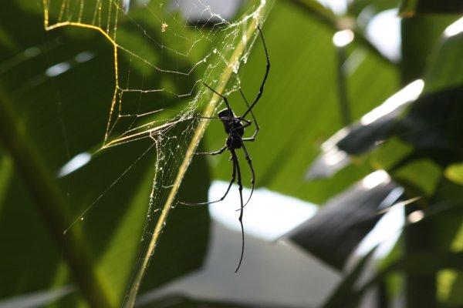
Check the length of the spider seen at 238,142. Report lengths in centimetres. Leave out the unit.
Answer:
14.5
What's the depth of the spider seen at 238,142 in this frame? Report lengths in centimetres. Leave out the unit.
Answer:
56.8
